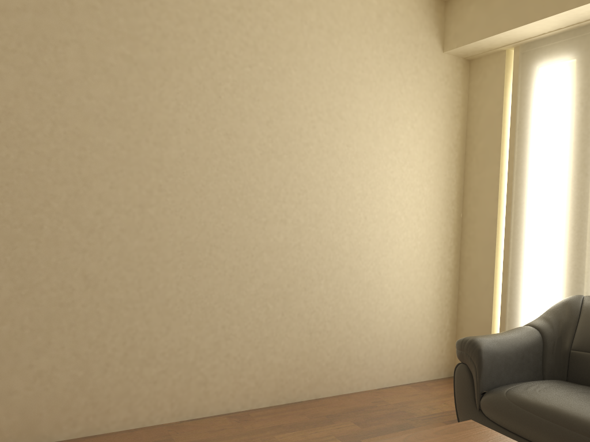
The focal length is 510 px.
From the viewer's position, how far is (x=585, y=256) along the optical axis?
10.7 feet

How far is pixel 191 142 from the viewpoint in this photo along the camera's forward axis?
120 inches

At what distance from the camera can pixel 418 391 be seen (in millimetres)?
3812

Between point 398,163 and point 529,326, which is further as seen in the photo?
point 398,163

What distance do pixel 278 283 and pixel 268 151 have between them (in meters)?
0.87

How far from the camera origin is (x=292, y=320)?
3441 millimetres

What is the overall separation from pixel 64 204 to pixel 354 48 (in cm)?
218

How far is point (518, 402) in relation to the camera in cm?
249

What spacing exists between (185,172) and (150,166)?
21 cm

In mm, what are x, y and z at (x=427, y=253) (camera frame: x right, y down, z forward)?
(1039, 256, 4016)

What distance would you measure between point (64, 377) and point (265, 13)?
2.46 meters

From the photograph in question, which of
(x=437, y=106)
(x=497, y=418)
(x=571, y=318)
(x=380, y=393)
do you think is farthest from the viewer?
(x=437, y=106)

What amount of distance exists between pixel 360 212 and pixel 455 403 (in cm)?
143

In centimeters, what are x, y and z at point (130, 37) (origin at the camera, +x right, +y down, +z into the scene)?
(-92, -103, 286)

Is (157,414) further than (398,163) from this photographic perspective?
No

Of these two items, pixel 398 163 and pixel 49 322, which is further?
pixel 398 163

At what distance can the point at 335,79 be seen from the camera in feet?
11.6

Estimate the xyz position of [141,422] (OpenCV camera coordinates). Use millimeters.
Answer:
(-892, 1169, 2967)

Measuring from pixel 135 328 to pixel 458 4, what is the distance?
129 inches

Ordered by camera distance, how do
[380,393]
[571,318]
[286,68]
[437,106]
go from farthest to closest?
1. [437,106]
2. [380,393]
3. [286,68]
4. [571,318]

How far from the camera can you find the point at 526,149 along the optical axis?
144 inches

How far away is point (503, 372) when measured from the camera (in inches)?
109

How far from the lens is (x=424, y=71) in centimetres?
393
